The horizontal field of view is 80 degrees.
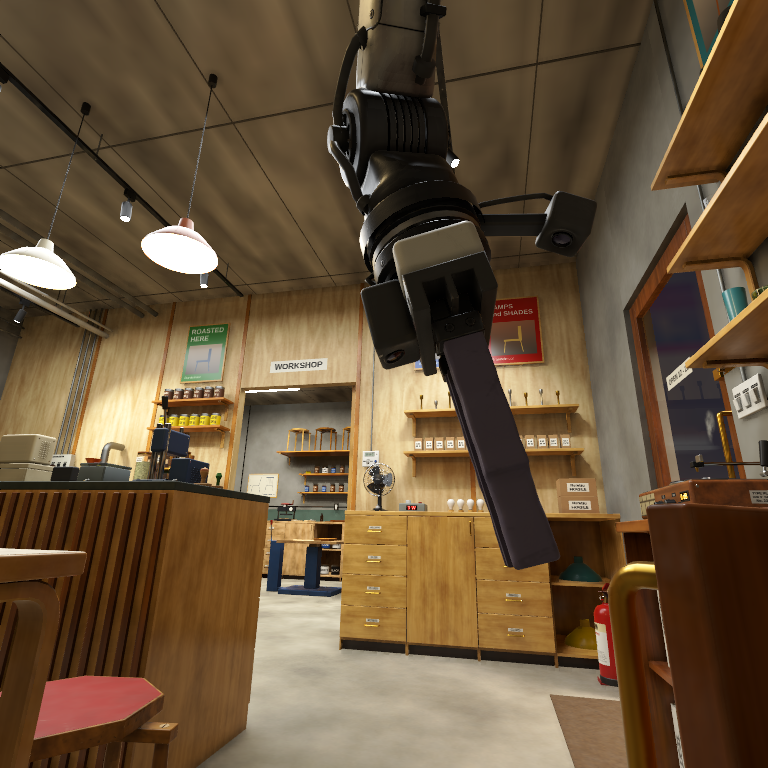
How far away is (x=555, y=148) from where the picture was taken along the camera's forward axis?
296.3 cm

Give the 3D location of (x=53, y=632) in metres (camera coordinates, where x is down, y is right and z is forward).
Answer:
(0.325, -0.433, 0.597)

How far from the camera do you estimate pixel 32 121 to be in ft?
9.357

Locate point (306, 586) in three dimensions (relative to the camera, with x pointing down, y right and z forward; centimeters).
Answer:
(255.5, -97.8, 575.4)

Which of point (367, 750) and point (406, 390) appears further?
point (406, 390)

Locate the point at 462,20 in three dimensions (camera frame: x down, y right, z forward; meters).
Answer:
(-1.783, 0.385, 2.237)

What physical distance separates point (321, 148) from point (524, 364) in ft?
7.749

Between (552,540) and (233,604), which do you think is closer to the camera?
(552,540)

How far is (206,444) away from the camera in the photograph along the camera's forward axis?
445.8 centimetres

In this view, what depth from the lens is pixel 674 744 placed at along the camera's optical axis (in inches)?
48.33

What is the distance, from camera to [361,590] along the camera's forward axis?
312.1 centimetres

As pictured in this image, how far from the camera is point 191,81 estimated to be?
2.573 m

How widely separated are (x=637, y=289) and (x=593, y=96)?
1133mm

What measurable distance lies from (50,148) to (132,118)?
28.49 inches

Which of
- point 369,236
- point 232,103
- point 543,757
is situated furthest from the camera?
point 232,103

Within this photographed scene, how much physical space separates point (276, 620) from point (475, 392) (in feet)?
14.569

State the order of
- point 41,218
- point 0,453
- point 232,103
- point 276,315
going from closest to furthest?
1. point 0,453
2. point 232,103
3. point 41,218
4. point 276,315

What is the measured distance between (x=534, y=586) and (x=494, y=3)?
320.4 cm

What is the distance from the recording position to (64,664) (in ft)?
4.476

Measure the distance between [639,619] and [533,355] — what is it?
9.357 ft

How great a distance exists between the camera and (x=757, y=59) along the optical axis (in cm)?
121.9

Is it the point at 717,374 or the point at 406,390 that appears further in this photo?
the point at 406,390

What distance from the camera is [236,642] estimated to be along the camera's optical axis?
1.779 m
